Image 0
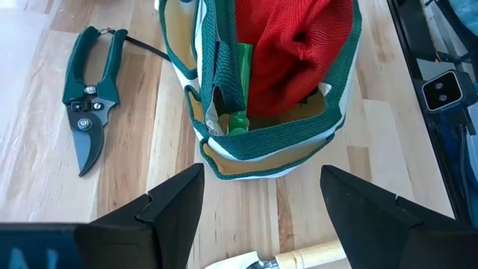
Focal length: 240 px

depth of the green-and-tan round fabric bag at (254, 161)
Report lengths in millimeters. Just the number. 149
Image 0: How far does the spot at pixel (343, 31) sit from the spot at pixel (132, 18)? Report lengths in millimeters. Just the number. 269
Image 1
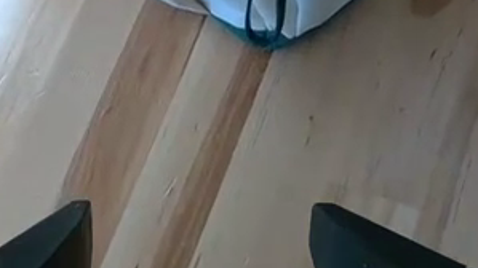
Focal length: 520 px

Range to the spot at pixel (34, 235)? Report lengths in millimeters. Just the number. 81
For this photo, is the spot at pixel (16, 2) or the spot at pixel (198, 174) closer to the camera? spot at pixel (198, 174)
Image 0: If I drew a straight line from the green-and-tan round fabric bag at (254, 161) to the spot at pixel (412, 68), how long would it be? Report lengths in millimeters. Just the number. 369
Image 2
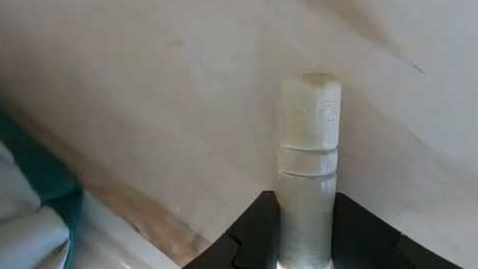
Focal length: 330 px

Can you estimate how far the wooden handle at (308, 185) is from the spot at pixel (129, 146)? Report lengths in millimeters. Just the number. 62
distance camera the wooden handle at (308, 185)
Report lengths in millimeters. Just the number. 91
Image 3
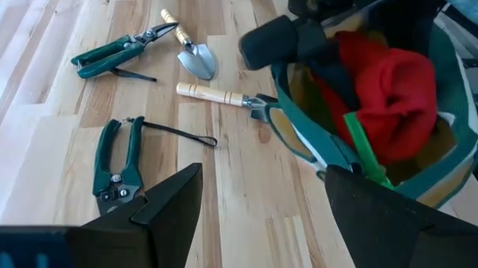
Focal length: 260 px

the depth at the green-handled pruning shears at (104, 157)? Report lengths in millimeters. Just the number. 296
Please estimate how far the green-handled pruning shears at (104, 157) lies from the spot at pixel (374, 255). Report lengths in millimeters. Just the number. 296
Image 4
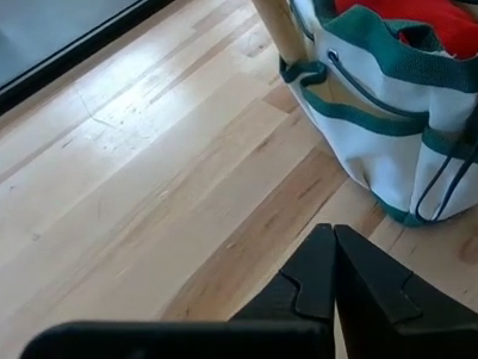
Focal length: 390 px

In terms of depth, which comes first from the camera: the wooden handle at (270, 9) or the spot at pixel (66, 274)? wooden handle at (270, 9)
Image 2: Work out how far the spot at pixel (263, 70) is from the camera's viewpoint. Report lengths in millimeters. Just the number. 101
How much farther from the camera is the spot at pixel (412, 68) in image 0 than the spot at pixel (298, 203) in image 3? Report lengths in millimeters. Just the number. 91
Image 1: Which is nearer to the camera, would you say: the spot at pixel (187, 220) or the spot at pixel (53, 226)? spot at pixel (53, 226)
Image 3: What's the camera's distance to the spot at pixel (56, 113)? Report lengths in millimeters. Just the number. 338
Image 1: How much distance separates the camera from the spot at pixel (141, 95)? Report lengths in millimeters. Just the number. 294
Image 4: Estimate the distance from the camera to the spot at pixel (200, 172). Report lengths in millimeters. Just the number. 357
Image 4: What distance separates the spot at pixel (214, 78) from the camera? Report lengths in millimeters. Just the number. 430
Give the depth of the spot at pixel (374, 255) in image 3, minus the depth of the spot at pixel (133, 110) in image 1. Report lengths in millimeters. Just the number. -218
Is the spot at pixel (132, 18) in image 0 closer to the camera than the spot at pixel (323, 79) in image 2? nope
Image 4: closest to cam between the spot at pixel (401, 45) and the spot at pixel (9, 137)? spot at pixel (401, 45)
